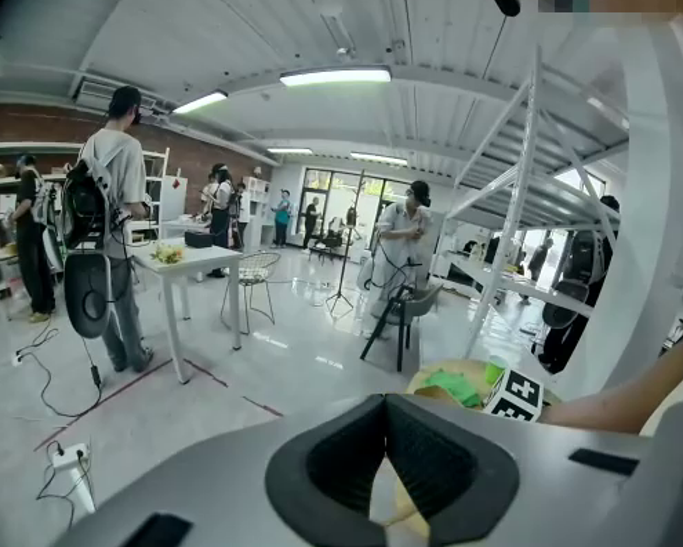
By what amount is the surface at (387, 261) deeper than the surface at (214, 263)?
0.64 m.
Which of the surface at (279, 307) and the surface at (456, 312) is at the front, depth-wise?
The surface at (456, 312).
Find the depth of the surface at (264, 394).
1.23 m.
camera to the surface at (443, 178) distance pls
4.33 m.
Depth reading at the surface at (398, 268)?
1.92 m.
